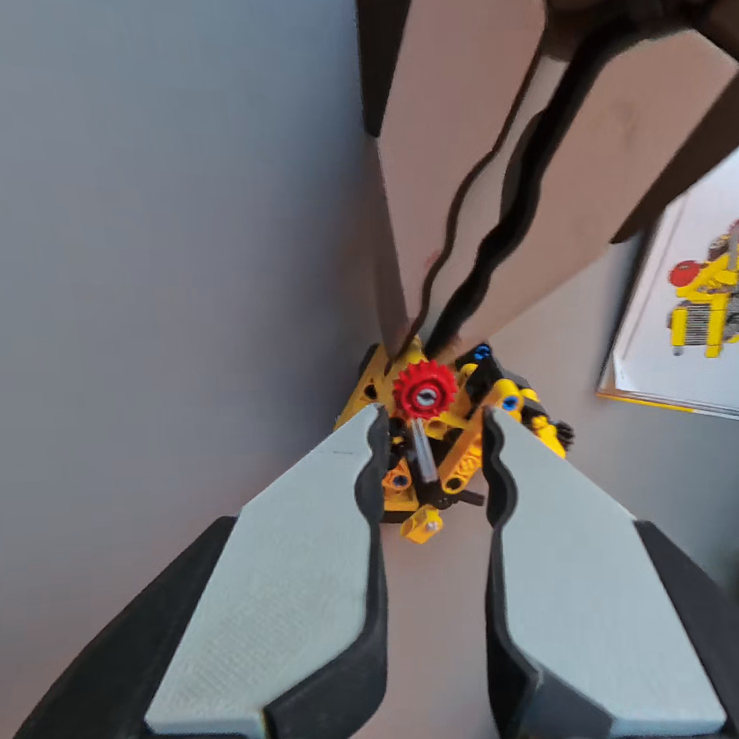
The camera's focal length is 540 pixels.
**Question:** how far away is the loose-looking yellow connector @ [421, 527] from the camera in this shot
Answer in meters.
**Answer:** 0.174 meters

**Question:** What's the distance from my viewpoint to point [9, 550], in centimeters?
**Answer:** 21.6 centimeters

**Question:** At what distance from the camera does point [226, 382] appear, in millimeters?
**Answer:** 211 millimeters

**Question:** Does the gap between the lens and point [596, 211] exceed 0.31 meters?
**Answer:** no

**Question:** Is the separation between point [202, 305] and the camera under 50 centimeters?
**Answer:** yes

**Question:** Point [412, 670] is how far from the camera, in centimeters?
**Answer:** 23.6 centimeters

